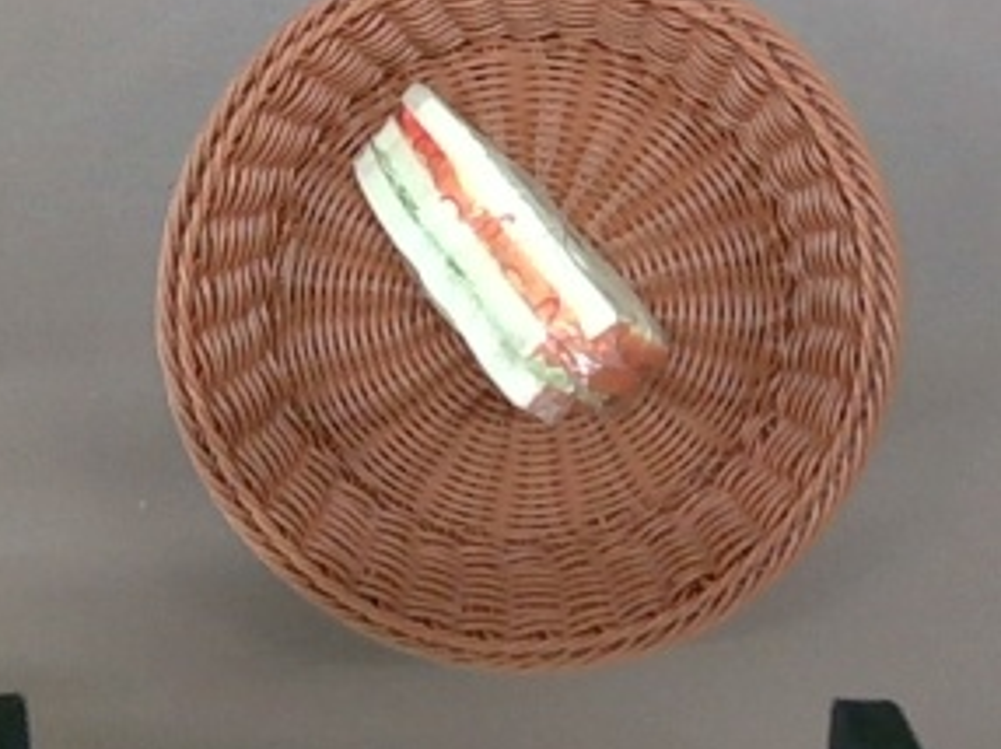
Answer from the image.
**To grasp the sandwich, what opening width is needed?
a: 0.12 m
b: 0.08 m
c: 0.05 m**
c: 0.05 m

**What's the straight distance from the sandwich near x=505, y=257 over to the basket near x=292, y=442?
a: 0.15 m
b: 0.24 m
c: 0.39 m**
a: 0.15 m

